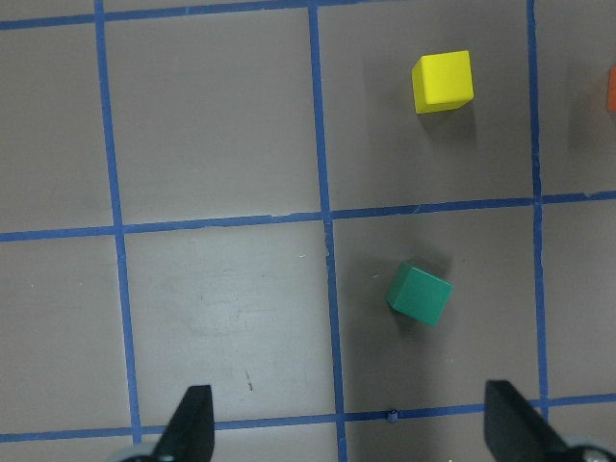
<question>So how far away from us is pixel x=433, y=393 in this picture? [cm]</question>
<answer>52.1 centimetres</answer>
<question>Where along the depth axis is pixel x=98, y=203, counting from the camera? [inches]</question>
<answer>20.0 inches</answer>
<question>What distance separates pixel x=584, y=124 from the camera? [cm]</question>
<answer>50.3 centimetres</answer>
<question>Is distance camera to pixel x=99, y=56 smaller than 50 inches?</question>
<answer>Yes</answer>
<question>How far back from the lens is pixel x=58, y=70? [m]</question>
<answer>0.500 metres</answer>
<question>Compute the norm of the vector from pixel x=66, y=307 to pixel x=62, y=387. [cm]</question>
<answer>9.5 centimetres</answer>
